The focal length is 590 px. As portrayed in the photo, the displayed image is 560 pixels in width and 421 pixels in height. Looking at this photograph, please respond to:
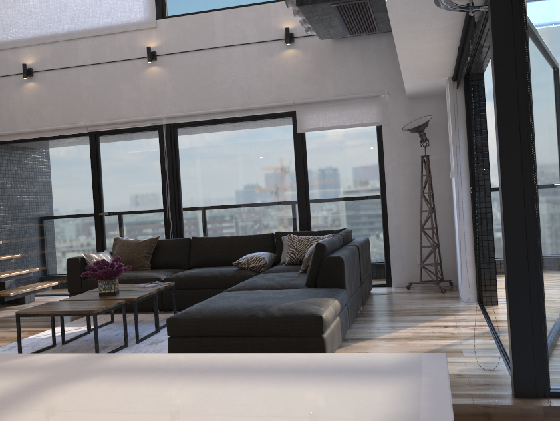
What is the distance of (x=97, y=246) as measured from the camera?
7430mm

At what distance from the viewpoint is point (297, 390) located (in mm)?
955

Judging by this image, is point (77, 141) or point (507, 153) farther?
point (77, 141)

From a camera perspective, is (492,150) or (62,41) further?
(492,150)

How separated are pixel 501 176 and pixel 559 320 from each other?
744mm

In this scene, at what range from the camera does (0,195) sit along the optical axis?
778cm

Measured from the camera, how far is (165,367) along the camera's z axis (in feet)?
3.77

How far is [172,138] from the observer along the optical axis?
23.4 ft

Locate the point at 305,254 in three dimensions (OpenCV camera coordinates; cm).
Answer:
(25, 43, 580)

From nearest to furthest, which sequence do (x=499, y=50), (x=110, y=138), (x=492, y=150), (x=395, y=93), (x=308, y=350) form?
(x=499, y=50), (x=308, y=350), (x=395, y=93), (x=110, y=138), (x=492, y=150)

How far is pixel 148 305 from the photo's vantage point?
5.89 metres

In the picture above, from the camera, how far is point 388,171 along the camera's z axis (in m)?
6.48

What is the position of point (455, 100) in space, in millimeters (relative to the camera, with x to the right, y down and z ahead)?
(1598, -994, 5334)

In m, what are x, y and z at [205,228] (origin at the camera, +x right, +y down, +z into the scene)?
(-0.89, 0.22, 7.11)

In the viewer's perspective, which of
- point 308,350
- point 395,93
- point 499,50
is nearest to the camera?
point 499,50

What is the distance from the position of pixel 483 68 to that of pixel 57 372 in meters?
4.71

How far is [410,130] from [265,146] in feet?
5.70

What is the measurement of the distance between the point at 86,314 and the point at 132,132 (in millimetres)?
3653

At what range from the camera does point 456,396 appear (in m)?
2.93

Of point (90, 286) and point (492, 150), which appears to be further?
point (492, 150)

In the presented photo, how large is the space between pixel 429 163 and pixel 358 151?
0.85 meters

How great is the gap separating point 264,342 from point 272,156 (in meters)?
3.64

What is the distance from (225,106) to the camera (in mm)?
6916
